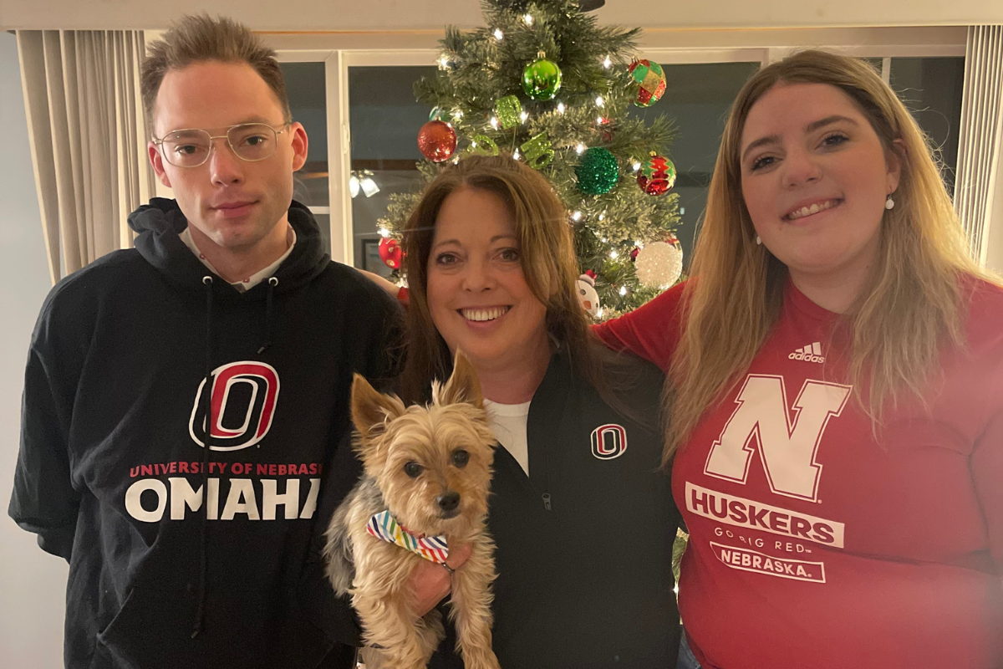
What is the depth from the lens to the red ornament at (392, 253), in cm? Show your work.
Opposite edges: (391, 236), (391, 268)
Physical size across the view ≈ 14.2 cm
Size in pixels = 268 - 236 = 32 px
Focal length ≈ 590 px
Depth = focal length · physical size / size in pixels = 590 · 14.2 / 32 = 261.8 cm
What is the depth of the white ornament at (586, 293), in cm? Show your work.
Opposite edges: (581, 274), (593, 317)
Physical size across the view ≈ 19.0 cm
Size in pixels = √((593 - 581)² + (317 - 274)²) = 45 px
Depth = focal length · physical size / size in pixels = 590 · 19.0 / 45 = 249.1 cm
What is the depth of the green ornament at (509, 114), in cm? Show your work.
Opposite edges: (508, 95), (508, 128)
Physical size across the view ≈ 14.6 cm
Size in pixels = 128 - 95 = 33 px
Depth = focal length · physical size / size in pixels = 590 · 14.6 / 33 = 261.0 cm
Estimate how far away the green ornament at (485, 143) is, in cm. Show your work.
Opposite edges: (467, 147), (498, 149)
Physical size across the view ≈ 14.2 cm
Size in pixels = √((498 - 467)² + (149 - 147)²) = 31 px
Depth = focal length · physical size / size in pixels = 590 · 14.2 / 31 = 270.3 cm
